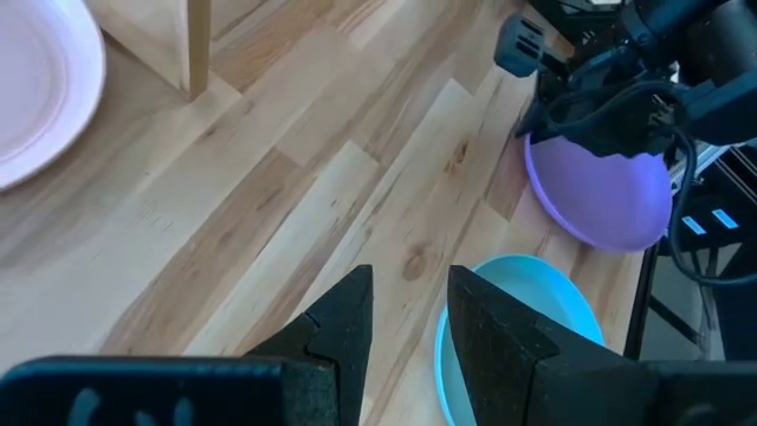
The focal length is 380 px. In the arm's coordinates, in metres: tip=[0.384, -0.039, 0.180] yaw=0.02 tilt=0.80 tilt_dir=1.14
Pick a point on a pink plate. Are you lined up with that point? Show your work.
Pink plate: at (51, 37)
Going straight down, the gripper lands at: (286, 328)
Gap right in the image ≈ -0.175 m
Gap up in the image ≈ 0.182 m
Image right, in the arm's axes = (cos(yaw), sin(yaw)) = (cos(0.02), sin(0.02)) = (1.000, 0.020)
Image up, in the arm's axes = (-sin(yaw), cos(yaw)) = (-0.020, 1.000)
Move = gap right × image right + gap up × image up = -0.175 × (1.000, 0.020) + 0.182 × (-0.020, 1.000) = (-0.179, 0.178) m
Target = tip + move = (0.384, -0.039) + (-0.179, 0.178) = (0.205, 0.139) m
Length of the move = √((-0.179)² + 0.178²) = 0.252 m
Lined up (within 0.02 m)? 0.252 ≥ 0.02, so no
